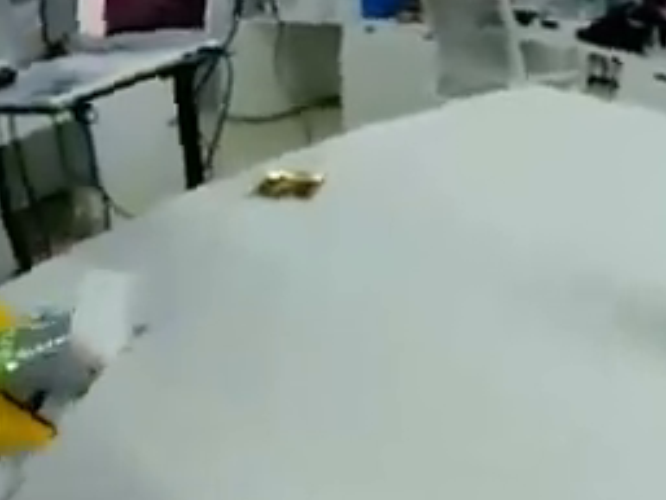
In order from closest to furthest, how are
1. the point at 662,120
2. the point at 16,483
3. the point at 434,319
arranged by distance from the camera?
1. the point at 16,483
2. the point at 434,319
3. the point at 662,120

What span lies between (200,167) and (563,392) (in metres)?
0.768

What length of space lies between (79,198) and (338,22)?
173.5 cm

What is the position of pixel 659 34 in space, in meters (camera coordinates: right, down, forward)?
(2.036, -1.499, 2.924)

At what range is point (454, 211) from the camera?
1.552ft

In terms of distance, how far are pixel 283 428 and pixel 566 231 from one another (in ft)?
0.991

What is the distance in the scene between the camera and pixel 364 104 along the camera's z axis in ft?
9.492

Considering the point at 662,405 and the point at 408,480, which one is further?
the point at 662,405

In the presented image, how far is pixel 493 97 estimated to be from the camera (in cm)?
94.6

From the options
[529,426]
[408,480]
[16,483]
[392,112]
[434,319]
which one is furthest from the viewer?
[392,112]

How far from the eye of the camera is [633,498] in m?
0.195

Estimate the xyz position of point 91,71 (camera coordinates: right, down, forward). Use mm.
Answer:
(-302, -231, 615)

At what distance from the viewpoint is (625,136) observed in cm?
74.3

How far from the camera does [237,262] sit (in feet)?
1.332

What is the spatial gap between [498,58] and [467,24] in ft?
0.594

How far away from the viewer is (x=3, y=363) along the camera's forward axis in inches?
5.73

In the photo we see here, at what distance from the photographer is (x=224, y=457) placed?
23.9 centimetres

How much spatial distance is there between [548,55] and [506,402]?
247.0 centimetres

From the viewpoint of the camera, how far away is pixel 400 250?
41.2 cm

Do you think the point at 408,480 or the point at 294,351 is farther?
the point at 294,351

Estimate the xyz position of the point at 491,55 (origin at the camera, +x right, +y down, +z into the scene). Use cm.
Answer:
(54.7, -72.1, 184.6)

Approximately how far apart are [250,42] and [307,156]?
312.8 cm

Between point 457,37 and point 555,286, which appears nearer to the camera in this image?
point 555,286
